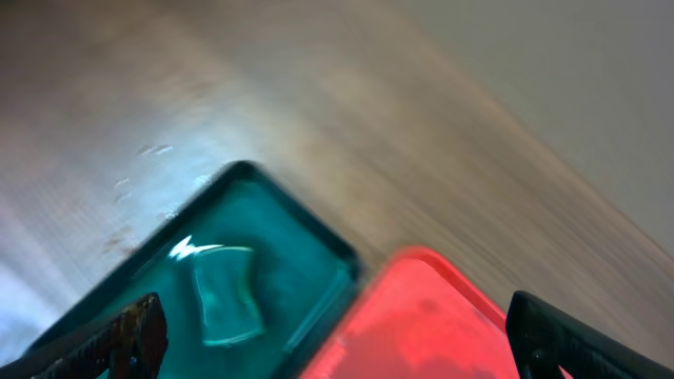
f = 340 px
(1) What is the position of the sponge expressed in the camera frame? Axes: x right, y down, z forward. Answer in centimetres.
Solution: (-10.7, 13.7, 34.7)
